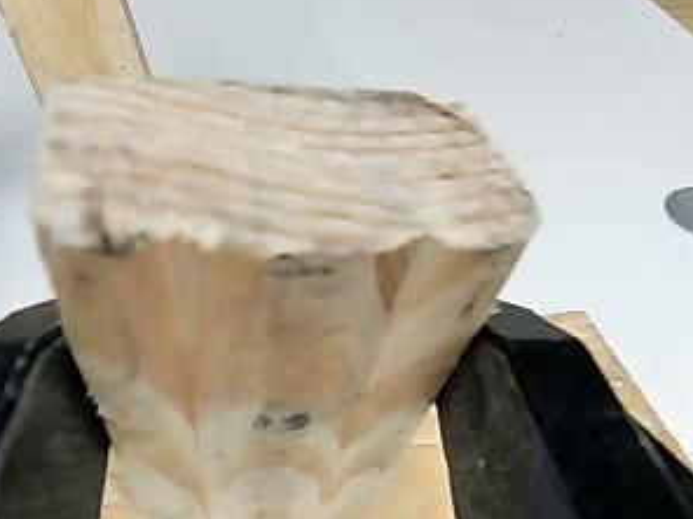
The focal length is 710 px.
(1) Determine the additional camera distance of the spot at 172,496 over the spot at 453,195. Round it.
Solution: 2 centimeters.
(2) Is the spot at 410,176 less than 15 centimeters from the camera?
Solution: Yes.
(3) Does the camera see the spot at 181,298 from a shorter distance than the spot at 628,211?
Solution: Yes.
(4) Guess how far the spot at 230,115 is from the lens. Round it.
Solution: 7 centimeters.
(5) Depth of the spot at 94,244 from the viewer? Round it.
Solution: 6 centimeters.
